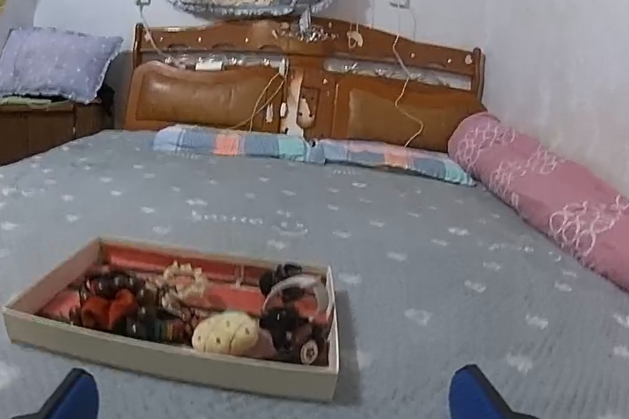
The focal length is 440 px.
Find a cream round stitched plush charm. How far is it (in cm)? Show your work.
Position in the image: (232, 332)
Edges: (195, 329), (258, 335)
Size in the image = √((258 - 195)² + (335 - 329)²) = 63 px
Actual size ≈ 6.1 cm
Depth = focal length × actual size / size in the image = 440 × 6.1 / 63 = 42.6 cm
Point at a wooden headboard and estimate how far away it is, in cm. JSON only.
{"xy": [347, 79], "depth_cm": 199.2}
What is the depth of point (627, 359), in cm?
41.4
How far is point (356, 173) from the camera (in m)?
1.53
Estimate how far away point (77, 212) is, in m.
0.81
